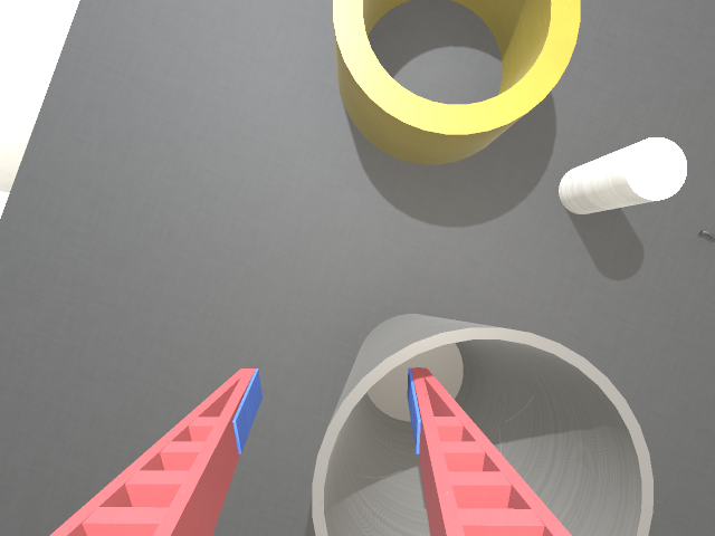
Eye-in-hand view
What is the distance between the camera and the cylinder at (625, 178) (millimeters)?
152
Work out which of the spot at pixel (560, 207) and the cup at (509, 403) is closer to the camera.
cup at (509, 403)
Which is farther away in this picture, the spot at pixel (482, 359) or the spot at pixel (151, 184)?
spot at pixel (151, 184)
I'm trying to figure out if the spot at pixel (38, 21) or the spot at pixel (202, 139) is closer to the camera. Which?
spot at pixel (202, 139)
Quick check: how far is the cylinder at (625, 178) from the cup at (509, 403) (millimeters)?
104
